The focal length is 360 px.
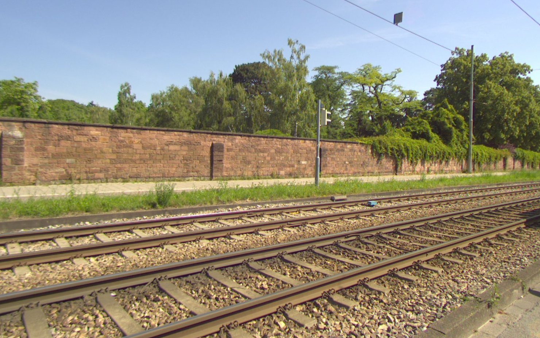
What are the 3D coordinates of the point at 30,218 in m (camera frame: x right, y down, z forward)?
(-4.42, 0.88, 6.78)

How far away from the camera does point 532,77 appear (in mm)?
55013

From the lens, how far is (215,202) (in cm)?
948

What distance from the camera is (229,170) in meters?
16.5

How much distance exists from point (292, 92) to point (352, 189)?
88.2ft

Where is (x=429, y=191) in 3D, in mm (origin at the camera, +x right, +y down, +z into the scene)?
(7189, 962, 16250)

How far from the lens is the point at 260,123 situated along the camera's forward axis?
45811 millimetres

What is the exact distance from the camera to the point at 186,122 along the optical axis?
6249cm

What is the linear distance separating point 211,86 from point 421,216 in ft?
141

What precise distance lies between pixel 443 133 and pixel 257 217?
1110 inches

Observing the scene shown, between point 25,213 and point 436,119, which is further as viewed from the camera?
point 436,119

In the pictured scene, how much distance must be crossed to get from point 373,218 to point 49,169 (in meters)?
10.4

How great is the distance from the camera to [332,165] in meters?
21.0

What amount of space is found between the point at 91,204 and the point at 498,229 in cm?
852

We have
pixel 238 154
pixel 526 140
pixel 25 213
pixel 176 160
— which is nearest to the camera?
pixel 25 213

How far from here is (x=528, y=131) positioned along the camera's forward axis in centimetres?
5362

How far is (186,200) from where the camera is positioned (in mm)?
9134

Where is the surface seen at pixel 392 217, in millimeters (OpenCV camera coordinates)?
(3099, 1183, 9156)

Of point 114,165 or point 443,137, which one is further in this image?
point 443,137

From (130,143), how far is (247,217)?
721cm

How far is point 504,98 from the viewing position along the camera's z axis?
4459 cm

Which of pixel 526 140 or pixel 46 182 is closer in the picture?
pixel 46 182

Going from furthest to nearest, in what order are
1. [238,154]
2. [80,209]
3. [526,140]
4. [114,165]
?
[526,140], [238,154], [114,165], [80,209]
